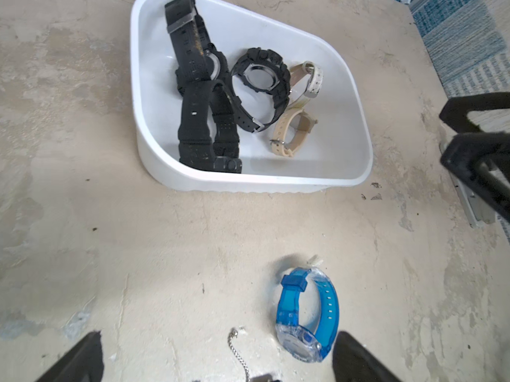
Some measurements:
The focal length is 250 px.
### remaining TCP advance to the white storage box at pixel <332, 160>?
Around 22.8cm

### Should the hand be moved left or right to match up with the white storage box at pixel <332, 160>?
Right

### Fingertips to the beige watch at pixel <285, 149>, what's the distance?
Around 22.3cm

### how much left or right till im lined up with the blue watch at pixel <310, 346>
7.5cm to the right

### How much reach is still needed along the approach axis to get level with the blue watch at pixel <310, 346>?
Around 7.2cm

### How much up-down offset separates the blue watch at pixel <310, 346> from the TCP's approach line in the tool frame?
10.7cm down

